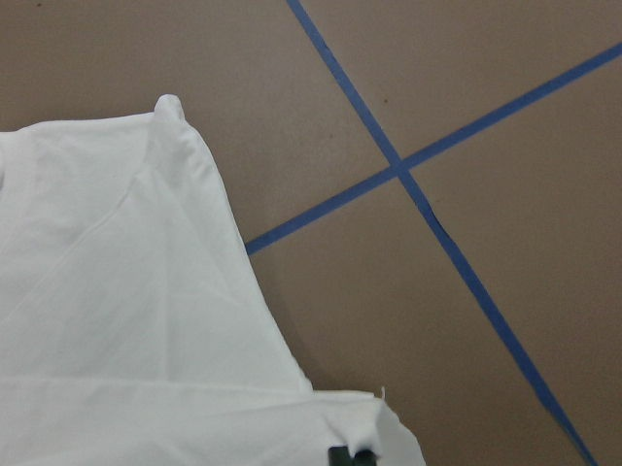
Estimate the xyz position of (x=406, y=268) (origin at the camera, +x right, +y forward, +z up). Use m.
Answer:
(0.070, 0.333, -0.027)

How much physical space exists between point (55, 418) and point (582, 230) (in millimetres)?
406

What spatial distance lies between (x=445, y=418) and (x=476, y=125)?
0.224m

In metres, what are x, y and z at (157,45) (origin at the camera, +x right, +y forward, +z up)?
(-0.141, 0.411, 0.171)

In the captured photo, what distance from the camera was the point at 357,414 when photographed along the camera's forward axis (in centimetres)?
18.0

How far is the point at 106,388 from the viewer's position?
1.054ft

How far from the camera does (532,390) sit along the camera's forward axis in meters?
0.303

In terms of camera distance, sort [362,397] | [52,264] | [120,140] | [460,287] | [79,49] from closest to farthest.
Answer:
[362,397], [460,287], [52,264], [120,140], [79,49]

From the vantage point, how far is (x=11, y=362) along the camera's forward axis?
33.4 cm

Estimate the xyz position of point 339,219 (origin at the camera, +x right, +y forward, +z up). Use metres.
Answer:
(0.021, 0.348, 0.009)

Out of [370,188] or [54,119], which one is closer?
[370,188]

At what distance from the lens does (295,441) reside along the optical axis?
268 mm

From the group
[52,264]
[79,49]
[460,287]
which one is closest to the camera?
[460,287]

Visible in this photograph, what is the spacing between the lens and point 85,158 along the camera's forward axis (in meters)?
0.379

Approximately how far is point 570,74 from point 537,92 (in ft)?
0.107

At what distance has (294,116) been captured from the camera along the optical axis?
37.8cm

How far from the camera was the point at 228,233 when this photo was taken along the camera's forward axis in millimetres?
343

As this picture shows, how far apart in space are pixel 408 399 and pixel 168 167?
254mm

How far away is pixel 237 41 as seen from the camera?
15.94 inches

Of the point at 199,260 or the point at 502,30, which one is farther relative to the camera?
the point at 502,30

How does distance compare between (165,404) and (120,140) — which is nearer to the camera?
(165,404)

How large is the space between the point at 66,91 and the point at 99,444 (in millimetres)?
299

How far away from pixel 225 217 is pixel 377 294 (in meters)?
0.129
